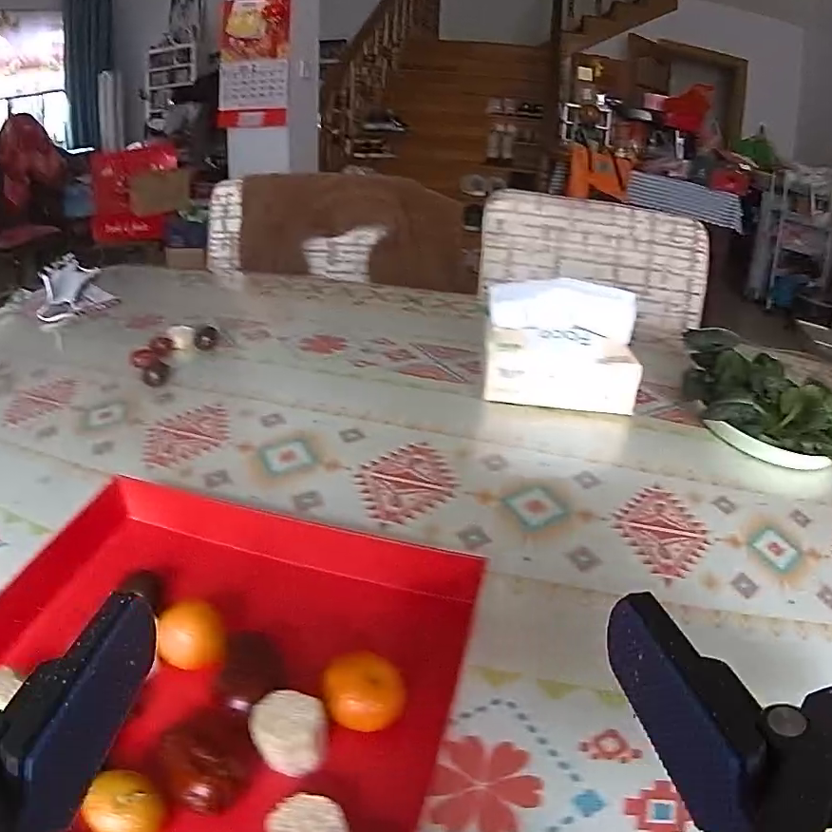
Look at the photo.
One statement says the tissue box at column 582, row 371 is right of the image centre; another says it is left. Which should be rejected, the second or the first? Answer: The second
To move the tissue box at column 582, row 371 off the picture by the shortest route, should it be slid right or left? Answer: Right
If one were laid flat on top of the other, which could completely hide the other from above, the tissue box at column 582, row 371 or the orange fruit at column 361, row 685? Answer: The tissue box
